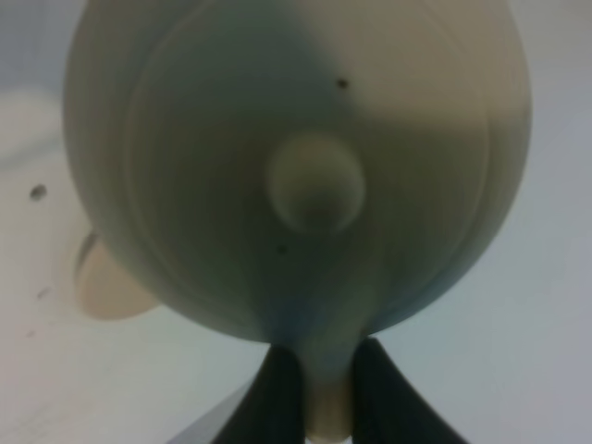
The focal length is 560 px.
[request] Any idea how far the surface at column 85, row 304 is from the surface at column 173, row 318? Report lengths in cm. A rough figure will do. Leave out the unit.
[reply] 11
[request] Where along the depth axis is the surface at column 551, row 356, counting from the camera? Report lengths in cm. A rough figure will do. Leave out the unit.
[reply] 44
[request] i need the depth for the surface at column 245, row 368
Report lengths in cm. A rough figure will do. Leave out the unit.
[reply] 62
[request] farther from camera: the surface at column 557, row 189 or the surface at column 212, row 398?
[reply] surface at column 212, row 398
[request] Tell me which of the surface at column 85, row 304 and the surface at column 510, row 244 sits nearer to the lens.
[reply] surface at column 85, row 304
